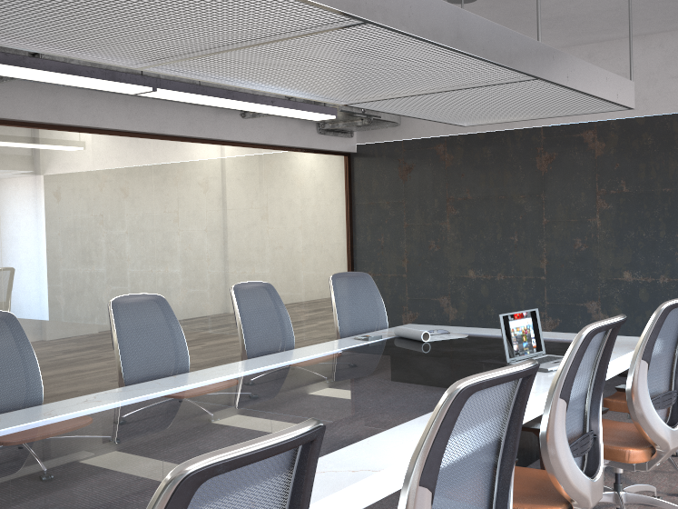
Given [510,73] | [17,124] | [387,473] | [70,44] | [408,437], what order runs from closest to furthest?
1. [387,473]
2. [408,437]
3. [70,44]
4. [510,73]
5. [17,124]

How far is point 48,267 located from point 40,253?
0.14 metres

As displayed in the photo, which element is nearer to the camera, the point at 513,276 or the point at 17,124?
the point at 17,124

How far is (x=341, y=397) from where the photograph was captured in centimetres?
367

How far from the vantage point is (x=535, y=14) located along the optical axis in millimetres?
7084

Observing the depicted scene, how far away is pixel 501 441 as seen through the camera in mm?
2326

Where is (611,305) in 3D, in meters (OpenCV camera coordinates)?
(2.84, 0.54, 8.30)

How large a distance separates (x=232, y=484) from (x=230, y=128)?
23.5ft

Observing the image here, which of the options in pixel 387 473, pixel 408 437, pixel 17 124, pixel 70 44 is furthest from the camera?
pixel 17 124

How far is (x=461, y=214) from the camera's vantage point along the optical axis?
931 cm

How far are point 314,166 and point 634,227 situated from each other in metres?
3.76

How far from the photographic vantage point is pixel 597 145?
8.30 metres

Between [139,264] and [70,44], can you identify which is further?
[139,264]

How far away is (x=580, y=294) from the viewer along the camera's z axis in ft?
27.9

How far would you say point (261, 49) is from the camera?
3562 mm

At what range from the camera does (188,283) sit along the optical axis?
8.10 meters

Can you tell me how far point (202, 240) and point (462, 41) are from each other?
512cm

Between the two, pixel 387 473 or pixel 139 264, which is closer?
pixel 387 473

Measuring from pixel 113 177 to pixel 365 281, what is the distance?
8.79 ft

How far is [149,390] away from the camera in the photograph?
3.98m

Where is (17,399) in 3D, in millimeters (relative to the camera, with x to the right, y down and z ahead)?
(-1531, 690, 3917)

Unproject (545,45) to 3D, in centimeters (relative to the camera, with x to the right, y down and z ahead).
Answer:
(113, -114, 435)

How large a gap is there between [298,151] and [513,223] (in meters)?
2.61
